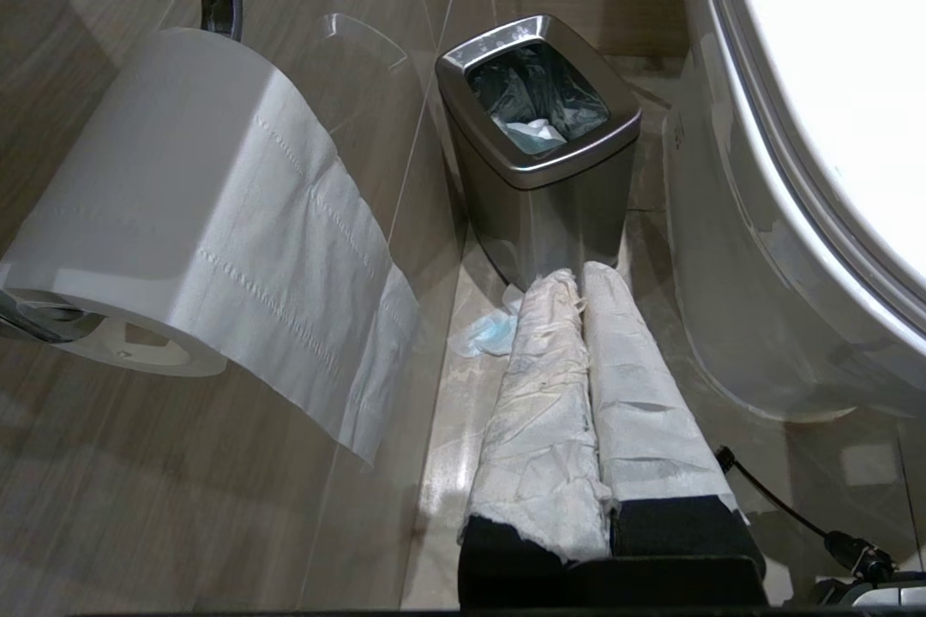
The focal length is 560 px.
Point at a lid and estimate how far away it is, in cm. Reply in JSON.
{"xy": [527, 170], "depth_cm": 57.9}
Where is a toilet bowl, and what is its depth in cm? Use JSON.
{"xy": [867, 131], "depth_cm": 35.4}
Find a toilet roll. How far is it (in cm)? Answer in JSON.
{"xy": [200, 232], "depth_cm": 17.1}
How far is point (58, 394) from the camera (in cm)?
23.2
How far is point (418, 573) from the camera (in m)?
0.65
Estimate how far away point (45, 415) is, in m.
0.23
